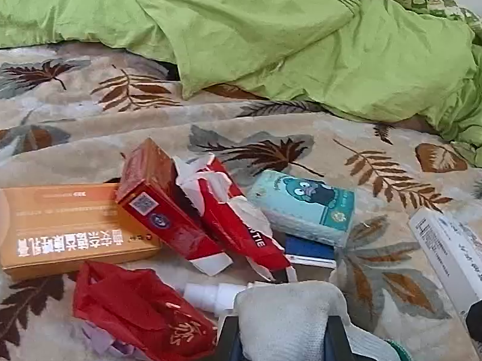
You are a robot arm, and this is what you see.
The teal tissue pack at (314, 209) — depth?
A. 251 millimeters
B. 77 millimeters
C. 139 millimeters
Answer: A
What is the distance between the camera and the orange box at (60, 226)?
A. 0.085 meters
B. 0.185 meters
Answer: B
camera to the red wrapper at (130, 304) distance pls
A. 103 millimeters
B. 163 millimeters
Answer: B
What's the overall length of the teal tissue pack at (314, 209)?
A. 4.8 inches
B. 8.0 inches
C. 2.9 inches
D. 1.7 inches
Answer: C
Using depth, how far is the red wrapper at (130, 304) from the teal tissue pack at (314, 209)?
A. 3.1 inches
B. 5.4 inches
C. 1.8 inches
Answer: B
